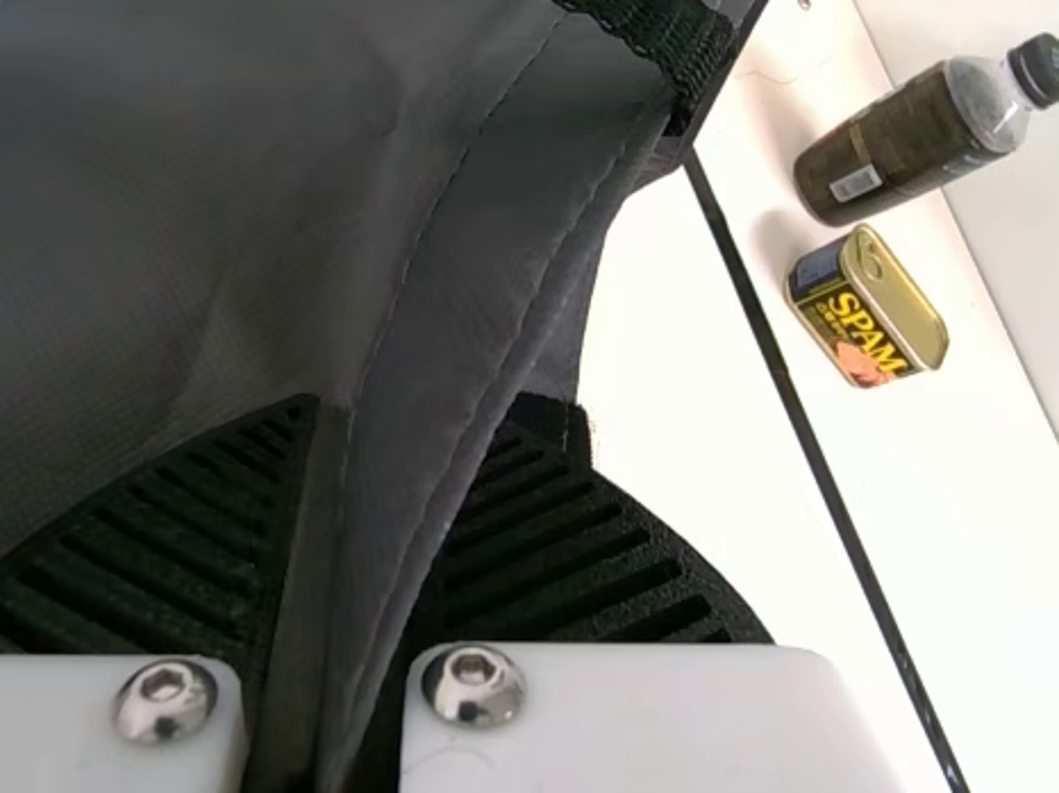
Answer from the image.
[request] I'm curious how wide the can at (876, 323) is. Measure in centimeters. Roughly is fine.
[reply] About 7 cm across.
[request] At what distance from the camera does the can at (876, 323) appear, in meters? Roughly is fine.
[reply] Its depth is about 0.53 m.
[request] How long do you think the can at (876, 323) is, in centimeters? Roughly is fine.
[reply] Approximately 10 cm.
